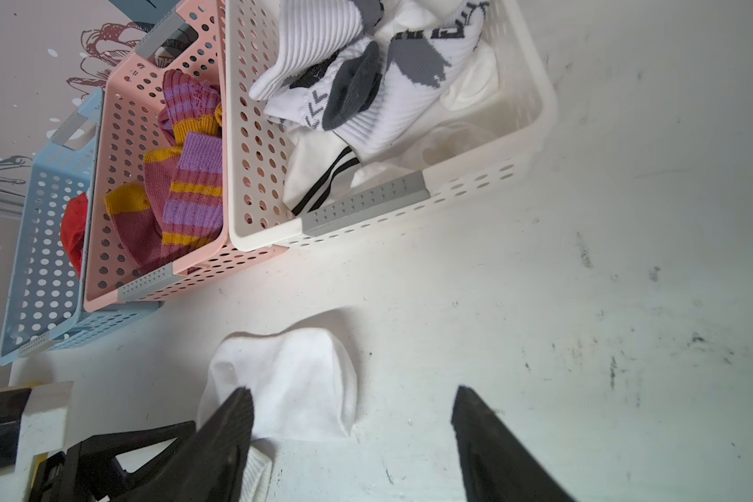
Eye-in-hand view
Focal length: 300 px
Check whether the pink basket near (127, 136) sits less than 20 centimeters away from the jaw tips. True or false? False.
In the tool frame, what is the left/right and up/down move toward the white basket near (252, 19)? Left 10.5 centimeters, up 13.2 centimeters.
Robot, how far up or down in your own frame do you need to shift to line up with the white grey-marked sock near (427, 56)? Up 9.5 centimeters.
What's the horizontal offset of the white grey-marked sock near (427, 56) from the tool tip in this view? Right 4.7 centimeters.
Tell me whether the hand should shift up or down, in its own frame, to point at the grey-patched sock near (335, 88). Up.
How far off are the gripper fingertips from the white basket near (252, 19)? 34.9 centimeters.
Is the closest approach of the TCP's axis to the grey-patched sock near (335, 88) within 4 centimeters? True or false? False.
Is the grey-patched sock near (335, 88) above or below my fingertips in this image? Above.
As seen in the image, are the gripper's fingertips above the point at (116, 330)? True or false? False.
